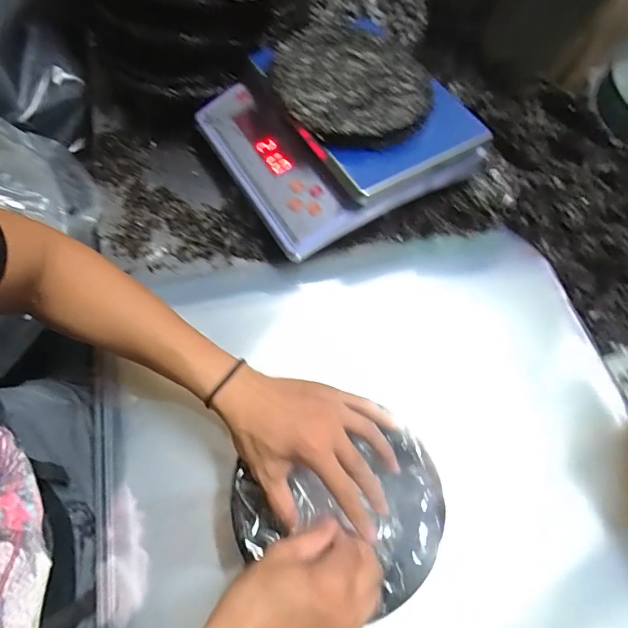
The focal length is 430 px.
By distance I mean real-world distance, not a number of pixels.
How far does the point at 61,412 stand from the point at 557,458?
562mm

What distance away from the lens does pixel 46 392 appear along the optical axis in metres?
0.490

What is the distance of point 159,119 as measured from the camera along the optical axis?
0.652m

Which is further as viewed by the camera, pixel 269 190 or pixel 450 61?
pixel 450 61

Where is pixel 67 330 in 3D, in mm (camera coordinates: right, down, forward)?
(-223, 15, 385)

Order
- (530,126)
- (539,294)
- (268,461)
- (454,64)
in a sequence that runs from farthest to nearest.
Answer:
(454,64)
(530,126)
(539,294)
(268,461)

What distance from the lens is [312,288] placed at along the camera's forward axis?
565 millimetres

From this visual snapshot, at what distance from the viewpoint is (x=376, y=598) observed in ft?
1.044

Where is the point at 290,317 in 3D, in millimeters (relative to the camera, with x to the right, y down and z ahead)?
(-31, 4, 564)

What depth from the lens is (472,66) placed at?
80.0 cm

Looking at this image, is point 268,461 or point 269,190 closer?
point 268,461

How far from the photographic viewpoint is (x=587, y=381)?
1.631ft

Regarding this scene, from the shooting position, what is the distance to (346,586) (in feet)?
0.961

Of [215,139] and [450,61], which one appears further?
[450,61]

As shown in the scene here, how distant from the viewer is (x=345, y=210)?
512mm

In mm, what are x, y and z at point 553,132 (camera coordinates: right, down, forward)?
(344, -261, 613)

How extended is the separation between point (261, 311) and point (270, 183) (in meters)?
0.166

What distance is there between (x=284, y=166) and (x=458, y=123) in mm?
229

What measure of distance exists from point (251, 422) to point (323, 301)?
24.6 cm

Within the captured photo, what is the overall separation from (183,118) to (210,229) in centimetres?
17.4

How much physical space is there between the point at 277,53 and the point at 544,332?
49.0 cm

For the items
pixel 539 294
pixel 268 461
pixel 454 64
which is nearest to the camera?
pixel 268 461

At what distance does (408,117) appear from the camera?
514 millimetres
